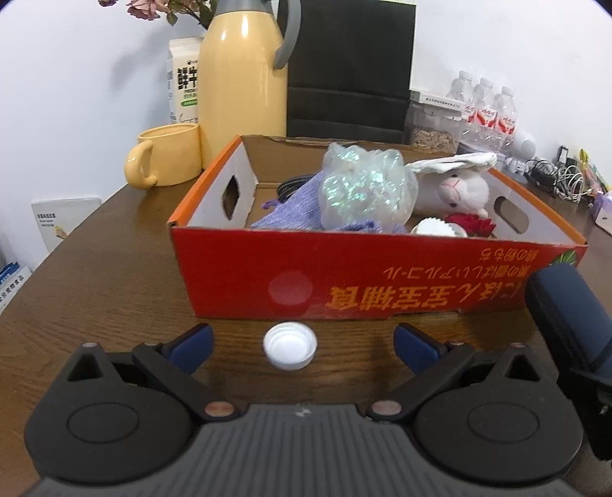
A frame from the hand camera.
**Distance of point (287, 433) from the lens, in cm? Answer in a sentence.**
Point (287, 433) has a depth from the camera of 5.1 cm.

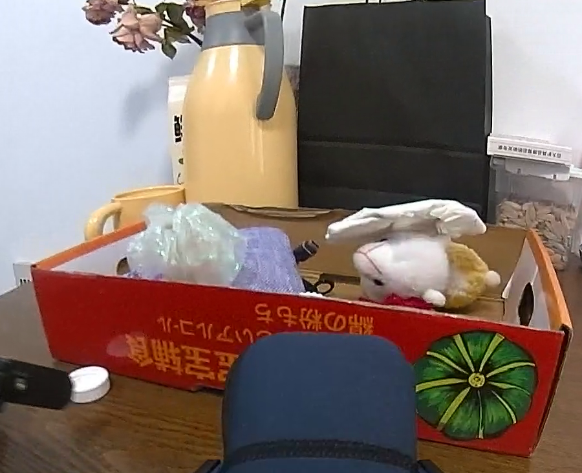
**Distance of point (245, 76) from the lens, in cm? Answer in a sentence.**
Point (245, 76) has a depth from the camera of 53.0 cm.

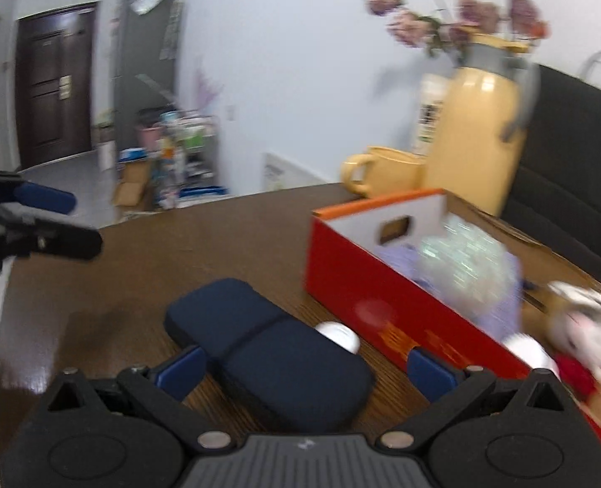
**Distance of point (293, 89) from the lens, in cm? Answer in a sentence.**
Point (293, 89) has a depth from the camera of 107.1 cm.

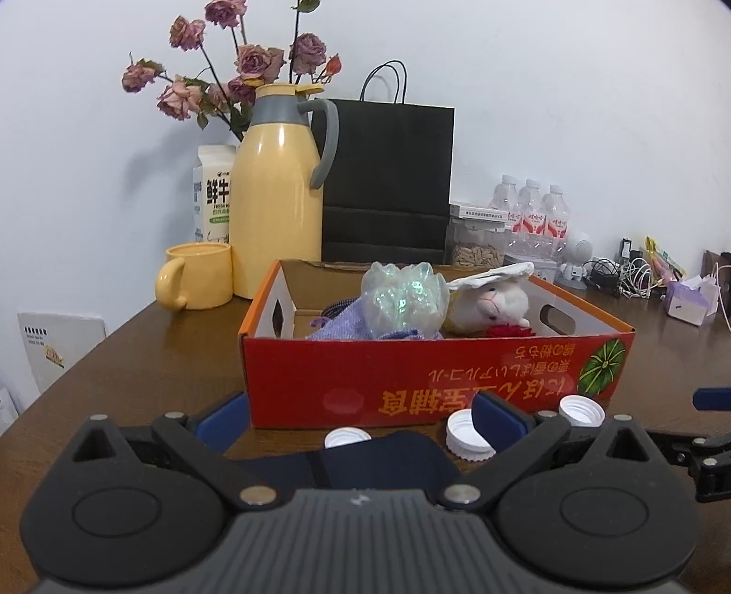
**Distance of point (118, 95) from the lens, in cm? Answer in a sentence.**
Point (118, 95) has a depth from the camera of 57.2 cm.

